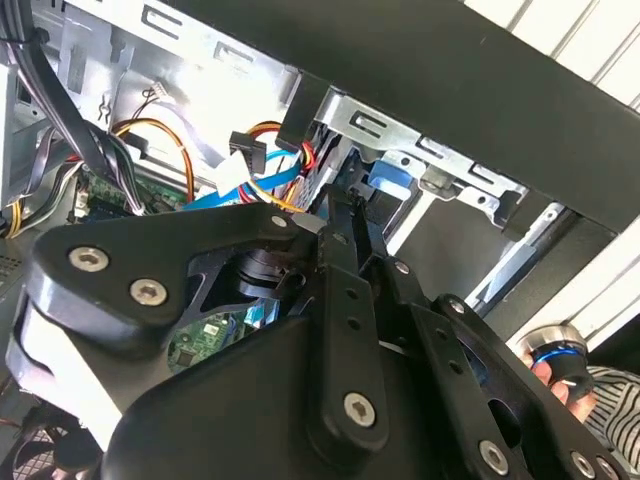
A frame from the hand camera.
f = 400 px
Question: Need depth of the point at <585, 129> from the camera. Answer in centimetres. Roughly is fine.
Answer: 13cm

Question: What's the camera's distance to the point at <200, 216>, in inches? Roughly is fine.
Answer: 4in

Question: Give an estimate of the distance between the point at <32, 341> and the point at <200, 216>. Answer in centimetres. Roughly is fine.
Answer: 4cm

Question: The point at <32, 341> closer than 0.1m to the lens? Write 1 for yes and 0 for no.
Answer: 1

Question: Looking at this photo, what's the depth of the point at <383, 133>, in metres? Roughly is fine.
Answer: 0.13m

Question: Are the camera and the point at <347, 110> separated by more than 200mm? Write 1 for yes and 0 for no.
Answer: 0

